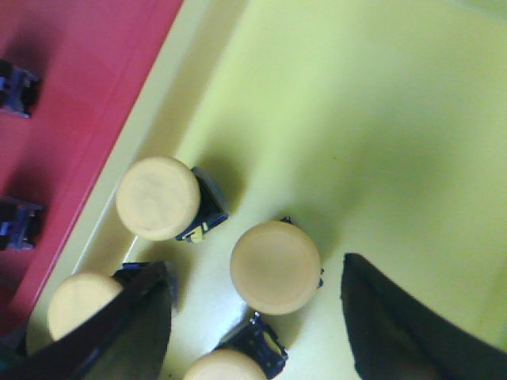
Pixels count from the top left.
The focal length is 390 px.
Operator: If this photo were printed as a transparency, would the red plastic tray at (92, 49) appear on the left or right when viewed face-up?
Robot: Left
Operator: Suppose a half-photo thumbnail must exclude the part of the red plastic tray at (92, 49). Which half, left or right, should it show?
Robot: Right
